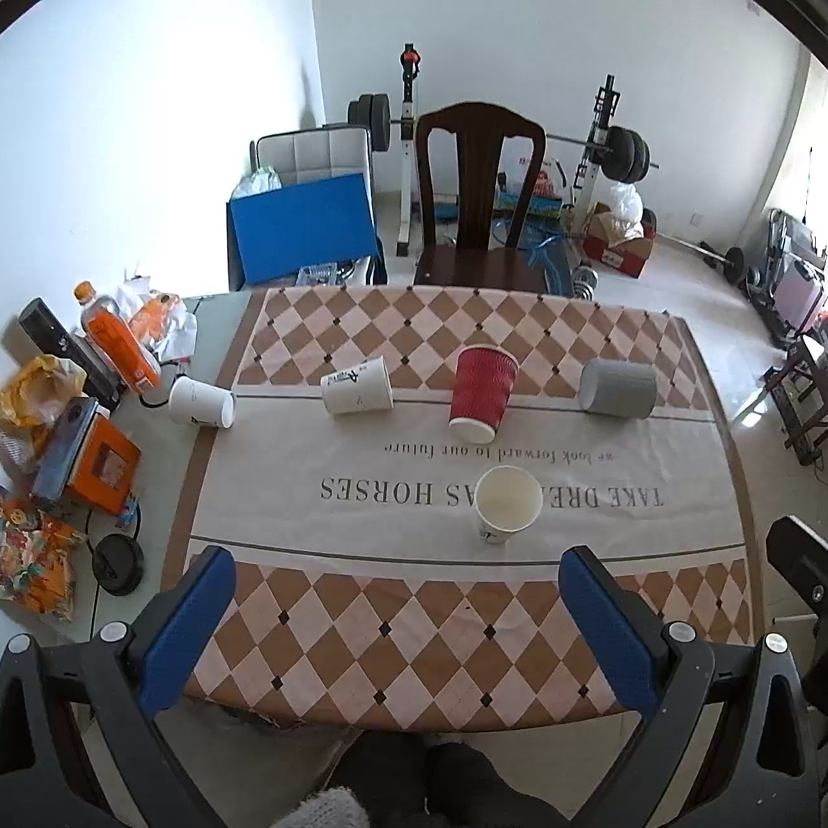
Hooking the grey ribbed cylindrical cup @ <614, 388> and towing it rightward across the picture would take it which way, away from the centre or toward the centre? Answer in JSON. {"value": "away from the centre"}
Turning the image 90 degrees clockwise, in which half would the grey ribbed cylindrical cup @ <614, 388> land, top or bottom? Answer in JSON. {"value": "bottom"}
